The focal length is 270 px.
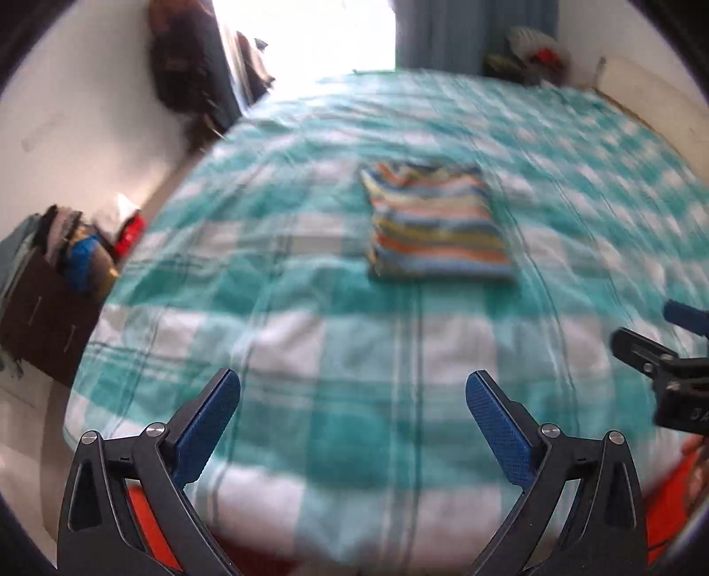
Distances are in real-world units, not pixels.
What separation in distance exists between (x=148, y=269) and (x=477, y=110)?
0.954 m

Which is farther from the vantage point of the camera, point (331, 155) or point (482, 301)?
point (331, 155)

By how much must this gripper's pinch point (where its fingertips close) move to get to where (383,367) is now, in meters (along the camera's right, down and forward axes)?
(0.028, 0.029, 0.102)

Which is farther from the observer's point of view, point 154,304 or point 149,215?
point 149,215

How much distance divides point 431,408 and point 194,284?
32.1cm

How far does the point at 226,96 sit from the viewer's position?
1.625m

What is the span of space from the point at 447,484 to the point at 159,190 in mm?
2127

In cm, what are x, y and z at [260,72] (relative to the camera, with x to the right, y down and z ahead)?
(-90.9, -221.6, 195.1)

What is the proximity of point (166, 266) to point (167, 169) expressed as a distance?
194.6 cm

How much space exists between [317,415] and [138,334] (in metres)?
0.270

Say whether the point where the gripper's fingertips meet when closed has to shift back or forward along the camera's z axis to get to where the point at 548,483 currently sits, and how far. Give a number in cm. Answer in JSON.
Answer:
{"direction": "back", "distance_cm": 8.8}

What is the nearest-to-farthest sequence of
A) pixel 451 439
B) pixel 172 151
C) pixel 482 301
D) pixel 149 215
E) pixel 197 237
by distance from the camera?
1. pixel 451 439
2. pixel 482 301
3. pixel 197 237
4. pixel 149 215
5. pixel 172 151

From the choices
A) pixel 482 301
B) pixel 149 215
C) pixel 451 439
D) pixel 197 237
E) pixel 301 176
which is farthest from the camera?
pixel 149 215

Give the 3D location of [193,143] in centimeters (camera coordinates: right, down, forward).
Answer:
(-137.0, -130.4, 181.5)

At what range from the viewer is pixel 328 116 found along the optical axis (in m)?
0.615

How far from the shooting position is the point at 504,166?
43.5cm

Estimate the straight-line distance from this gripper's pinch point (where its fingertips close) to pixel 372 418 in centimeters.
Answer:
10.2

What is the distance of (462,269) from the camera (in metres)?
0.287

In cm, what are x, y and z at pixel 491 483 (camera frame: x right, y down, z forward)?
(11.1, 15.1, 15.9)

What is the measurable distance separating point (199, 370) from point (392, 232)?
0.276 m

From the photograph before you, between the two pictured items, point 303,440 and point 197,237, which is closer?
point 303,440

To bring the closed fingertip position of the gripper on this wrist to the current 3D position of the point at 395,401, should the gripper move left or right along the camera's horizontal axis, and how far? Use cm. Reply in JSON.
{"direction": "right", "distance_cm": 3.6}

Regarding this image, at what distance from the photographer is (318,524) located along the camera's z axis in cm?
15.3

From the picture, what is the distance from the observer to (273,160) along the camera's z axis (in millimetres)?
484

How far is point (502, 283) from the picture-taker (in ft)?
0.901

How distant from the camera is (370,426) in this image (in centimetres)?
20.2

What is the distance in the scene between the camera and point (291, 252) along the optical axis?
0.331 m
